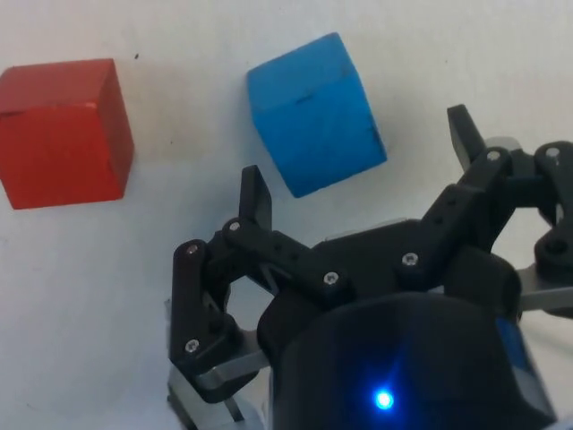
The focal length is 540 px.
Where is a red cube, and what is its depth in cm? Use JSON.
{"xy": [66, 142], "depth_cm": 23.0}
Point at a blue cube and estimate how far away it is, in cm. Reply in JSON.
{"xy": [313, 120], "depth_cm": 23.5}
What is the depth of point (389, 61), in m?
0.277
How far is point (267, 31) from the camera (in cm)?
26.0
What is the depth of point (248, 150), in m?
0.298
